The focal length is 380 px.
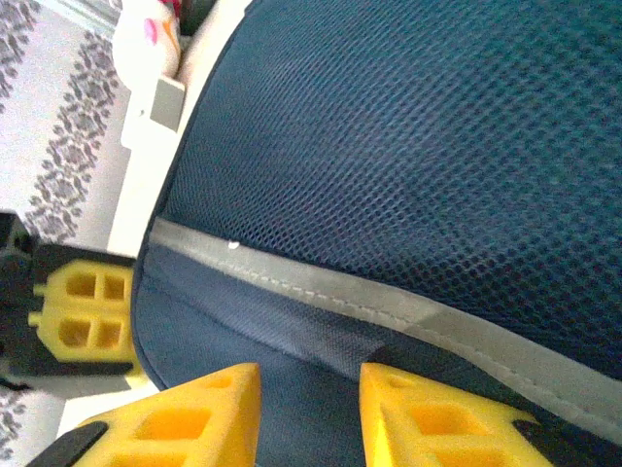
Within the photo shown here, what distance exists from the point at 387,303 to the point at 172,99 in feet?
1.524

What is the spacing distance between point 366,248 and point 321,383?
3.6cm

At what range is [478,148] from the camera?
0.081m

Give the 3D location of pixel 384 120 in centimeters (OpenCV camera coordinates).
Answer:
(1.9, -3.0, 9.7)

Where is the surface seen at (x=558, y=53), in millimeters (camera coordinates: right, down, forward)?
(49, -37, 75)

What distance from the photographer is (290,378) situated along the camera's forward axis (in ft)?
0.331

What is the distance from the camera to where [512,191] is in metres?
0.076

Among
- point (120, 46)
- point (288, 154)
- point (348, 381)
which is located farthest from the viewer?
point (120, 46)

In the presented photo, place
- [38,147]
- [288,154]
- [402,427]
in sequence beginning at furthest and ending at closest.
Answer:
[38,147] → [288,154] → [402,427]

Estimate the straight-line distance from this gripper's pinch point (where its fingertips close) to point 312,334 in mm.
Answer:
12

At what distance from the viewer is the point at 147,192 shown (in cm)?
49.6

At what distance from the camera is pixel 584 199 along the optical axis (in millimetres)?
69

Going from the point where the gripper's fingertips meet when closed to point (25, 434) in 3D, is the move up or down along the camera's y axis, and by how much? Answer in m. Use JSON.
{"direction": "down", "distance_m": 0.245}

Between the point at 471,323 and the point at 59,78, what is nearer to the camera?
the point at 471,323

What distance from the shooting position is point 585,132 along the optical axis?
0.070 meters

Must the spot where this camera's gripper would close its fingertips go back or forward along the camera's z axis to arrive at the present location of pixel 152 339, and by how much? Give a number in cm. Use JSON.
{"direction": "forward", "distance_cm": 5.0}

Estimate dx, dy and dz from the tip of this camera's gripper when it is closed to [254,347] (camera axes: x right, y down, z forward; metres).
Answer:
(-0.017, -0.003, 0.018)

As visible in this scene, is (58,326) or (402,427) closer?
(402,427)

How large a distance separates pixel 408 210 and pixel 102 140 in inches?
27.17

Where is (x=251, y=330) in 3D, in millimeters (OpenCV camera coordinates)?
(-18, 27, 112)

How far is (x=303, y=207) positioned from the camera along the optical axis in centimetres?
11.0

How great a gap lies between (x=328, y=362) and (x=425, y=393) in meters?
0.028

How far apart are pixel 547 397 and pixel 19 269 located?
16.5 cm

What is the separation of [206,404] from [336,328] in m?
0.036

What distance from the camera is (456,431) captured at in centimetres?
7.1

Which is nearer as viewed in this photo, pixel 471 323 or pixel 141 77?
pixel 471 323

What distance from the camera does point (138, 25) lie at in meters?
0.461
